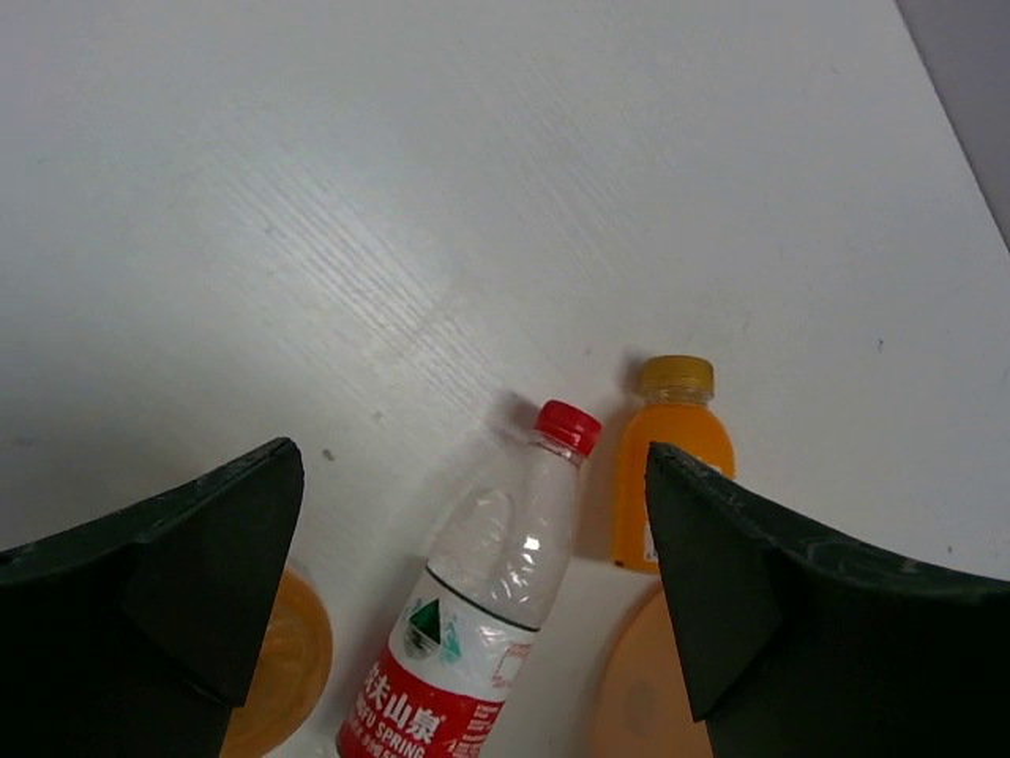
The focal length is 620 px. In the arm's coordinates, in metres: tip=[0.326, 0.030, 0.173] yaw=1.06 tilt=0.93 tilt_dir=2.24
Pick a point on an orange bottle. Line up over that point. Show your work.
Orange bottle: at (679, 382)
Spot straight below the gripper: (328, 404)
Gap right in the picture ~ 0.177 m
Gap up in the picture ~ 0.009 m
Picture right, in the arm's axes = (cos(yaw), sin(yaw)) = (cos(1.06), sin(1.06)) = (0.489, 0.872)
Picture up, in the arm's axes = (-sin(yaw), cos(yaw)) = (-0.872, 0.489)
Move = gap right * picture right + gap up * picture up = 0.177 * (0.489, 0.872) + 0.009 * (-0.872, 0.489) = (0.079, 0.159) m
New position = tip + move = (0.326, 0.030) + (0.079, 0.159) = (0.405, 0.189) m
Distance to move = sqrt(0.079**2 + 0.159**2) = 0.178 m
Lined up already (within 0.02 m)? 0.178 >= 0.02, so no
